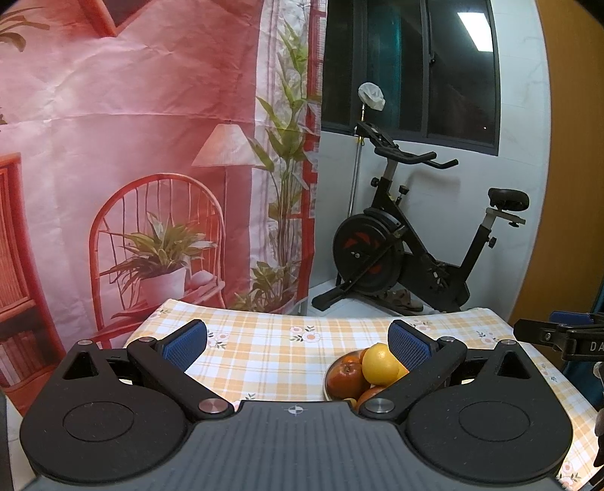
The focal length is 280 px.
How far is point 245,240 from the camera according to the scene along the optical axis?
896mm

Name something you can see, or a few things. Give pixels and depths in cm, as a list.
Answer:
- plate (326, 379): 42.1 cm

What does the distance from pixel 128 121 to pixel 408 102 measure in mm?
1724

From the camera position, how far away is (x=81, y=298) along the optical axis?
0.483m

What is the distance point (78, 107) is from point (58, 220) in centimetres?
22.8

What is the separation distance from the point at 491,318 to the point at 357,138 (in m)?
1.456

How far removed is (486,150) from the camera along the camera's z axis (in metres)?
1.206

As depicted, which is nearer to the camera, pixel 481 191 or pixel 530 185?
pixel 530 185

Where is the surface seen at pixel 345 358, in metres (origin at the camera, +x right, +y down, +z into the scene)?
(0.086, 0.177, 0.461)

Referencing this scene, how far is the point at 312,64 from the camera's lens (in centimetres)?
90.9

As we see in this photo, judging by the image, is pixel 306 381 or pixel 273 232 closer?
pixel 306 381

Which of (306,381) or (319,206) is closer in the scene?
(306,381)

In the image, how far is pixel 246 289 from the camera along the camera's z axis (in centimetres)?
96.2

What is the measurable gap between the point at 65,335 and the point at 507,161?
1856mm

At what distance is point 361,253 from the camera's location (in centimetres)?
157.0

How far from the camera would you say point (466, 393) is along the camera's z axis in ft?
0.181

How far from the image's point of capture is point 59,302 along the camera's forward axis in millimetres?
434

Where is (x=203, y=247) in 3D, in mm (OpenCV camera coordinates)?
(-258, -23, 758)
